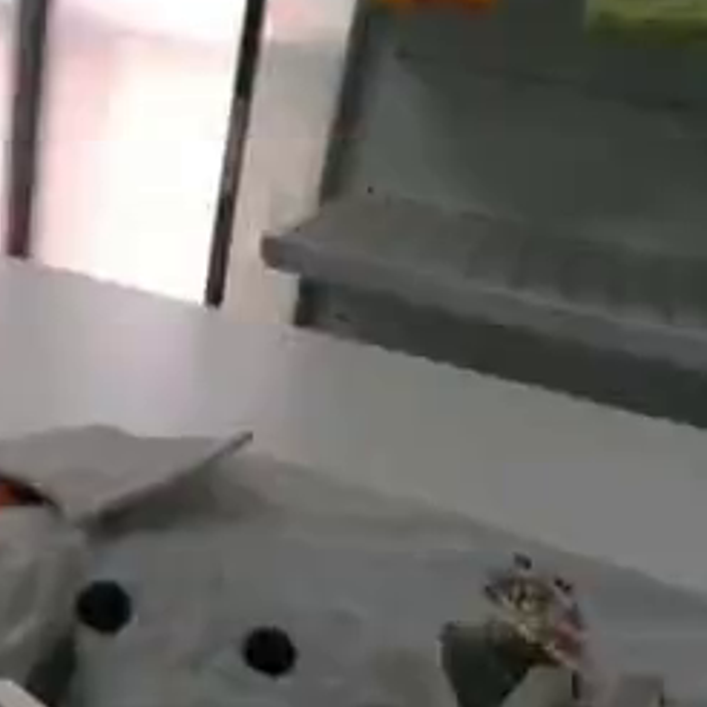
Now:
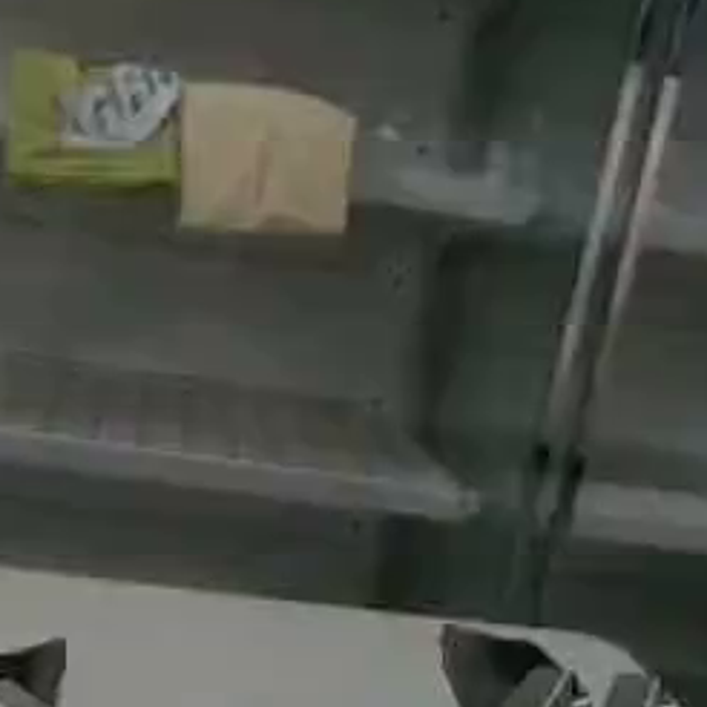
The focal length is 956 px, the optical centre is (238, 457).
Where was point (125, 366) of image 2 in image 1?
[639, 248]
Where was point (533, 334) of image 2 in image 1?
out of view
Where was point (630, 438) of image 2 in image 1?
out of view
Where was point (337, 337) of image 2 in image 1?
out of view
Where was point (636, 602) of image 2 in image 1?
out of view
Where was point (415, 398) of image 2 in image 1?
out of view
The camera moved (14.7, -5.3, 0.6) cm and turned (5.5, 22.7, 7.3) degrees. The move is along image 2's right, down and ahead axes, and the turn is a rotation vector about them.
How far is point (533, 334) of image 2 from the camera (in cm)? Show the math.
Match in image 1: out of view, so can't triangulate
Depth by eye ≈ 110.3 cm
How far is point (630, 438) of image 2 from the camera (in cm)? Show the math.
Match in image 1: out of view, so can't triangulate
Depth by eye ≈ 155.8 cm
